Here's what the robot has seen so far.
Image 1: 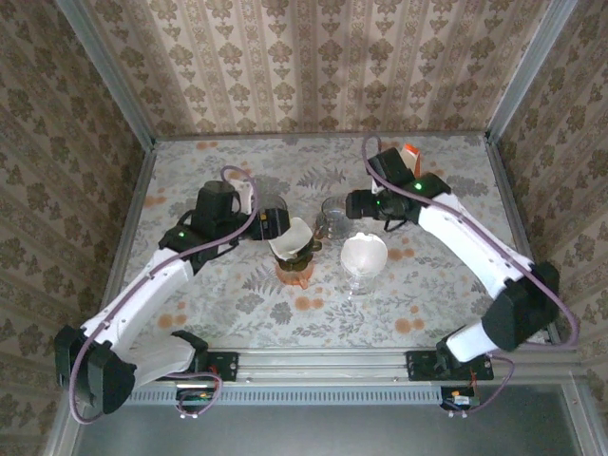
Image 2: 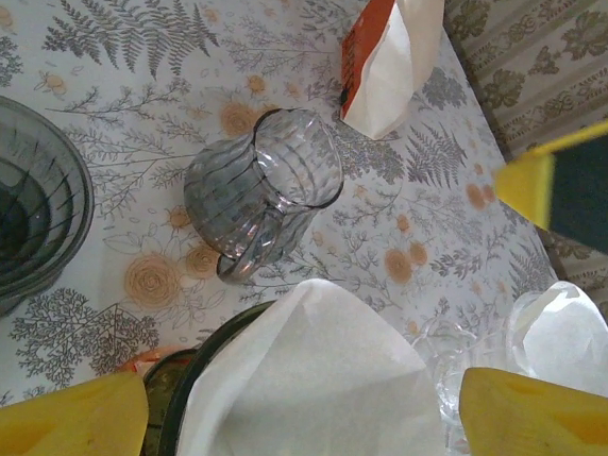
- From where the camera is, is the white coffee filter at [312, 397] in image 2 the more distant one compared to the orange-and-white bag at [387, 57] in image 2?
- Nope
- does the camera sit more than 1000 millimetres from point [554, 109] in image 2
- Nope
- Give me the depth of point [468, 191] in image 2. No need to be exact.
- Roughly 585 millimetres
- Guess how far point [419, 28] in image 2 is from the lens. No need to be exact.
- Roughly 423 millimetres
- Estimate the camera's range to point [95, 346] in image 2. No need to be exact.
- Roughly 259 millimetres
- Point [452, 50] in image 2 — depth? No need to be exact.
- Roughly 709 millimetres
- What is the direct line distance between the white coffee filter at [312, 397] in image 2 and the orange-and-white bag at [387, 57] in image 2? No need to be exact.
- Roughly 360 millimetres
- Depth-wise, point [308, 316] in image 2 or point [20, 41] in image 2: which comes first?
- Point [308, 316] in image 2
